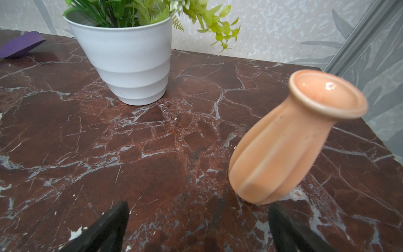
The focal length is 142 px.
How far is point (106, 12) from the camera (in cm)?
18.1
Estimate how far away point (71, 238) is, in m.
0.13
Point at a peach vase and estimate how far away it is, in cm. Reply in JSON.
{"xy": [289, 142], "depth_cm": 9.1}
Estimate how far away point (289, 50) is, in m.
0.38
